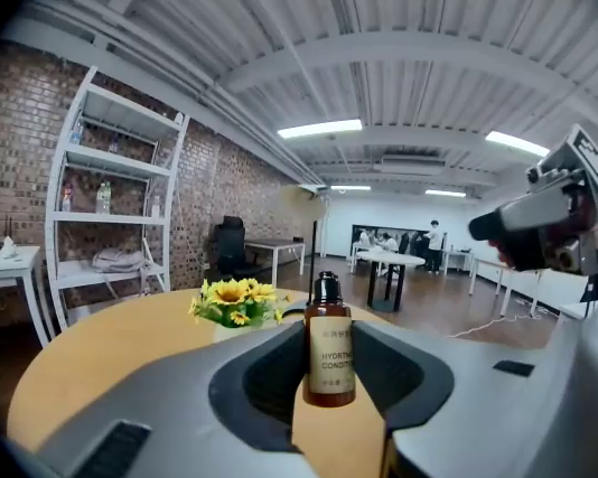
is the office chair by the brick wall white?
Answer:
no, the office chair is black.
The point at (314,169) or the point at (216,132): which one is farther away from the camera?
Answer:
point at (314,169)
0.04 metres — is the amber bottle located at (328,346) closer than that to the camera? True or false?
Answer:
False
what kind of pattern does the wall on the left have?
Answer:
it has a brick pattern in mixed browns and greys.
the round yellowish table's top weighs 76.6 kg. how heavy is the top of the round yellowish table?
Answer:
76.6 kg
How far off is the point at (358,87) from whoever took this picture (metres)? Roughly is fine. Just the number.
Answer:
1.7
Tell me the distance between the camera and the point at (288,259). (in metres) Roughly is fine. Just the number.
Answer:
4.6
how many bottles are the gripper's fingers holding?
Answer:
just one
